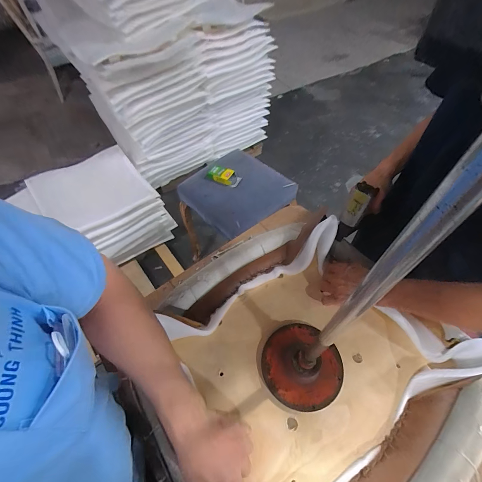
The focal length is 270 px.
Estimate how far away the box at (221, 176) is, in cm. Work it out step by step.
Edge pixels: (208, 171), (240, 181)
Real size ≈ 16.5 cm
Apparent size = √((240 - 208)² + (181 - 171)²) = 34 px
Depth = focal length × real size / apparent size = 270 × 16.5 / 34 = 131.0 cm
